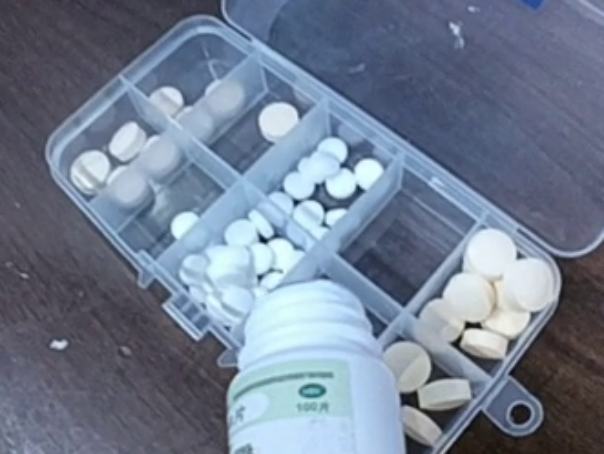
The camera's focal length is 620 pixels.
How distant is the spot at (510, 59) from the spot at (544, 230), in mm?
58 millimeters.
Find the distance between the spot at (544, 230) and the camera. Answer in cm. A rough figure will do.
16 centimeters.
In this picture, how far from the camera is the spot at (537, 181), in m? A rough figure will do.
0.16 meters.
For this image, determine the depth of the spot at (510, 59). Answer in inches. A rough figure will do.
7 inches.
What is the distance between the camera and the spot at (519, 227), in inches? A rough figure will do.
6 inches.
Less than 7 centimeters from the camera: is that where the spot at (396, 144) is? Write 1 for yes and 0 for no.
0
